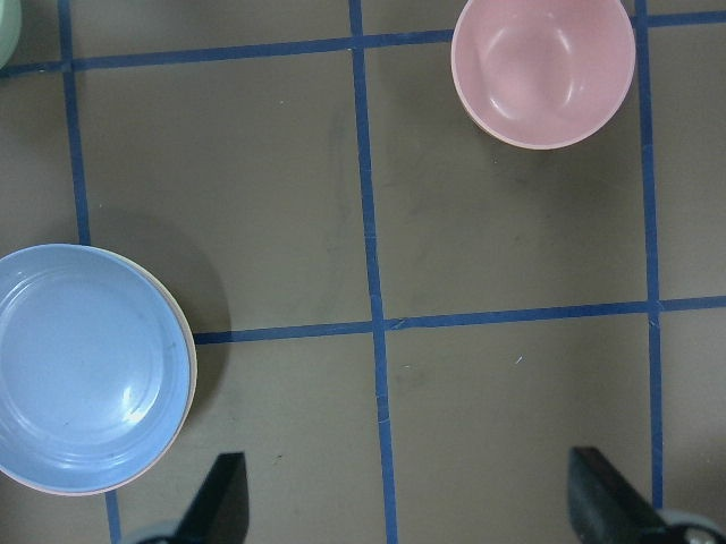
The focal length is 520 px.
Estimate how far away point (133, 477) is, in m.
0.43
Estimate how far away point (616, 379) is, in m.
0.46
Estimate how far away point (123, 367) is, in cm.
44.8
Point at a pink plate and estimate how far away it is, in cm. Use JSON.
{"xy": [542, 68], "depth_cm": 43.3}
